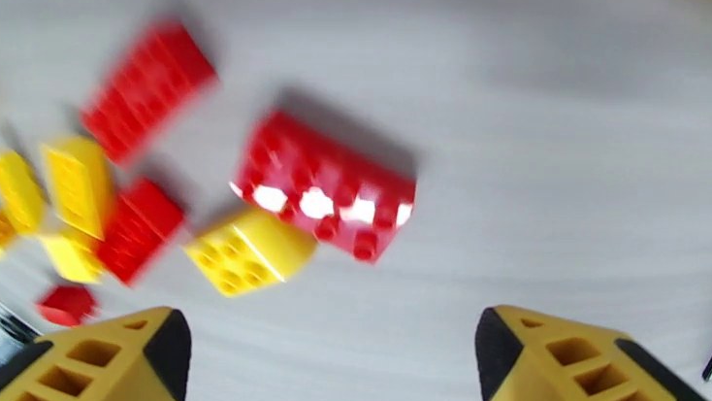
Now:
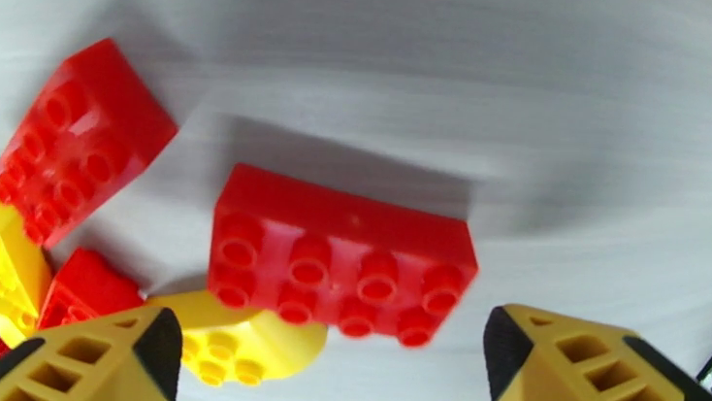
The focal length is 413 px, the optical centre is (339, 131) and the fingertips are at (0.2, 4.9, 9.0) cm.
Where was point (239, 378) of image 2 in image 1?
[249, 281]
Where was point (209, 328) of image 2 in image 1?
[229, 232]
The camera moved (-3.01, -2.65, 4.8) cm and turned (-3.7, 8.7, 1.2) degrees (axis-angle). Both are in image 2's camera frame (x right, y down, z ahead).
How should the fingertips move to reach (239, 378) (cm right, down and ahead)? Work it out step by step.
Same point in image 1: (249, 281)
Lens distortion: too large to triangulate
Depth ≈ 11.3 cm
Right of the camera ≈ -3.3 cm
Down from the camera ≈ 8.1 cm
From the fingertips = (right, down, depth) - fingertips = (-3.3, 8.1, 11.3) - (0.2, 4.9, 9.0) = (-3.5, 3.2, 2.3) cm
Between the fingers? no
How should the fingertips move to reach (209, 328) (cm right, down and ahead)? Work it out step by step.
Same point in image 1: (229, 232)
Lens distortion: too large to triangulate
Depth ≈ 10.7 cm
Right of the camera ≈ -3.9 cm
Down from the camera ≈ 5.9 cm
From the fingertips = (right, down, depth) - fingertips = (-3.9, 5.9, 10.7) - (0.2, 4.9, 9.0) = (-4.1, 1.0, 1.7) cm
Between the fingers? maybe
